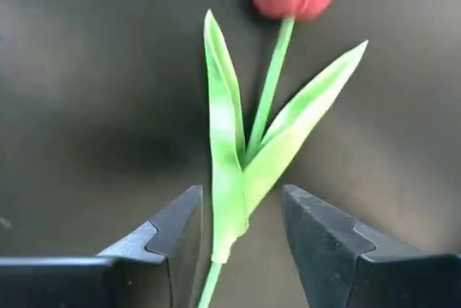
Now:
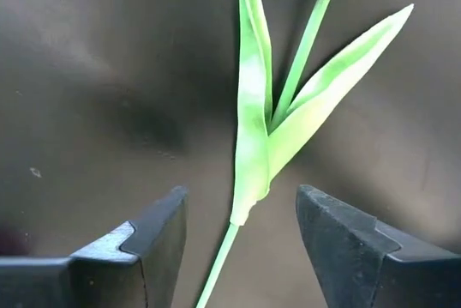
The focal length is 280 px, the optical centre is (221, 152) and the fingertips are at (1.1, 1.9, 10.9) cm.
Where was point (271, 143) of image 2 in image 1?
[245, 179]
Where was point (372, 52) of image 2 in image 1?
[334, 87]
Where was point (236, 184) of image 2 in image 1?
[215, 223]
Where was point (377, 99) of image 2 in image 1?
[346, 127]
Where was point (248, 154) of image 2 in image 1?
[224, 190]
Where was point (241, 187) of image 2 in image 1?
[220, 224]
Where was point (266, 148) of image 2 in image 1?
[241, 184]
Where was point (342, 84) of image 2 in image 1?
[309, 117]
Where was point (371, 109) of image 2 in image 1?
[342, 137]
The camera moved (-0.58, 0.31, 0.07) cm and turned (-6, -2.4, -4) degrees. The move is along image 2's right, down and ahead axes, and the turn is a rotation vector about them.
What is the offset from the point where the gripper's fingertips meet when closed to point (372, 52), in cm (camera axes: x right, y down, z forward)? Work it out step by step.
Match in image 1: (334, 87)
Lens distortion: small
With the camera's turn undone = (334, 87) rotated by (6, 2.4, 4) degrees = (357, 63)
Disparity in x = 357 - 372 = -15 px
Pixels from centre = 357 - 221 = 136 px
Depth = (focal length * move right - pixels from centre * move ahead) / disparity = (280 * (-0.58) - 136 * 0.07) / (-15) = (-162.4 - 9.52) / (-15) = -171.92 / (-15) = 11.5 cm
Right of the camera = (x - centre x) * depth / focal length = (372 - 221) * 11.5 / 280 = 6.2 cm
Down from the camera = (y - centre y) * depth / focal length = (52 - 152) * 11.5 / 280 = -4.1 cm
Offset = (right, down, depth) - fingertips = (6.2, -4.1, 11.5) - (1.1, 1.9, 10.9) = (5.1, -6.0, 0.6) cm
Would the fingertips close on that exact spot? no
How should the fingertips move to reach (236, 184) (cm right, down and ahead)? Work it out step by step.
Match in image 1: (215, 223)
Lens distortion: small
With the camera's turn undone = (215, 223) rotated by (6, 2.4, 4) degrees = (223, 192)
Disparity in x = 223 - 236 = -13 px
Pixels from centre = 223 - 221 = 2 px
Depth = (focal length * move right - pixels from centre * move ahead) / disparity = (280 * (-0.58) - 2 * 0.07) / (-13) = (-162.4 - 0.14) / (-13) = -162.54 / (-13) = 12.5 cm
Right of the camera = (x - centre x) * depth / focal length = (236 - 221) * 12.5 / 280 = 0.7 cm
Down from the camera = (y - centre y) * depth / focal length = (184 - 152) * 12.5 / 280 = 1.4 cm
Offset = (right, down, depth) - fingertips = (0.7, 1.4, 12.5) - (1.1, 1.9, 10.9) = (-0.4, -0.5, 1.6) cm
Would the fingertips close on that exact spot? no
